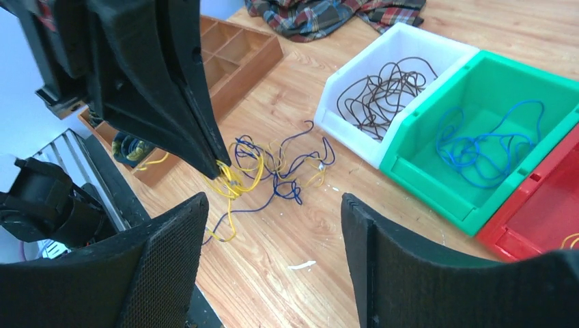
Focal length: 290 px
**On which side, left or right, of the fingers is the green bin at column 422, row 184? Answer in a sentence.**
It's right for the green bin at column 422, row 184.

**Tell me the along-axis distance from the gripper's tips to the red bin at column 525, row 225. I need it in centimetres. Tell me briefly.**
6.5 cm.

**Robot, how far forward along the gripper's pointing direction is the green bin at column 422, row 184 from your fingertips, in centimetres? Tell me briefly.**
Around 10.6 cm forward.

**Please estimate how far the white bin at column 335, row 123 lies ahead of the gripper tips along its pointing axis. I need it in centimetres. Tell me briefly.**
21.6 cm from the fingertips.

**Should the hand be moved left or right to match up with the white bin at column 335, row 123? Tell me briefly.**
Right, as far as I can tell.

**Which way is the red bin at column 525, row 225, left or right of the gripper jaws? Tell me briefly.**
Looks like right.

